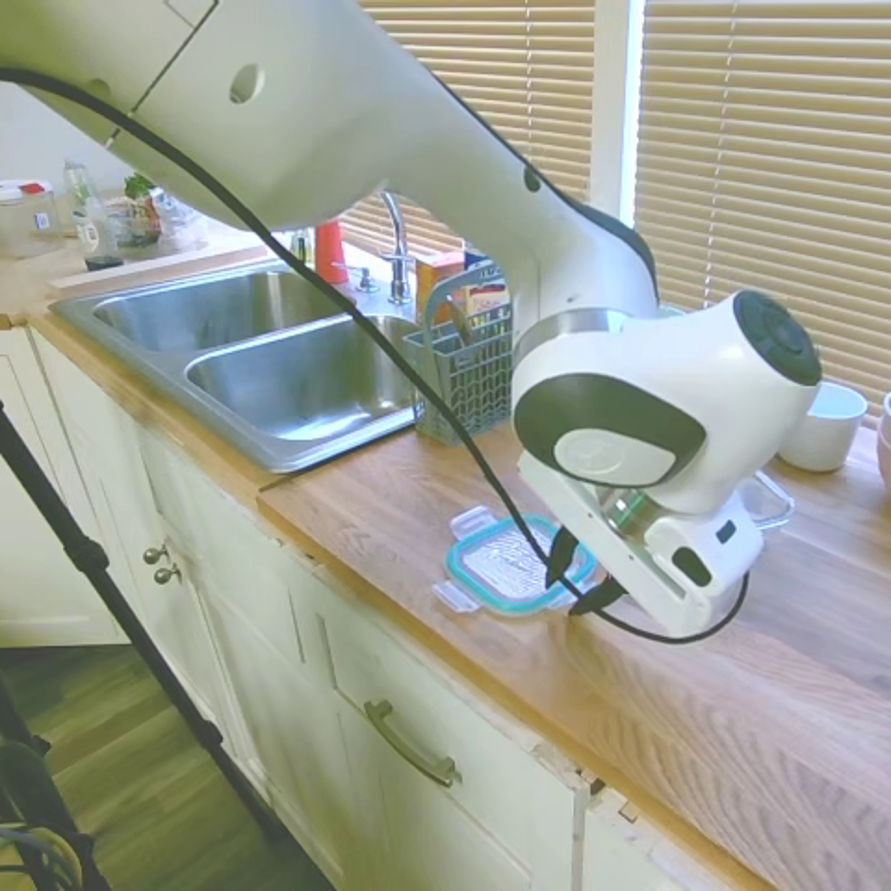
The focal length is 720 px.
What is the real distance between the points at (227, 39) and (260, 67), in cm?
1.2
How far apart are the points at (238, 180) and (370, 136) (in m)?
0.05
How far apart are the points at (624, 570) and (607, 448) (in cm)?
18.5
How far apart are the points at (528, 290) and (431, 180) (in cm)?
8.6
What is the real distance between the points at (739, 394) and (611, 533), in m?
0.19
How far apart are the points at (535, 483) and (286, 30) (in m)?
0.39
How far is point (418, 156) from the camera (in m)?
0.36
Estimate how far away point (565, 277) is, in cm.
42.9
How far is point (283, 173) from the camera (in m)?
0.27
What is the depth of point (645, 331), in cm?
39.7
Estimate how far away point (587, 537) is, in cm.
57.2
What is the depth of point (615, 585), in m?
0.58
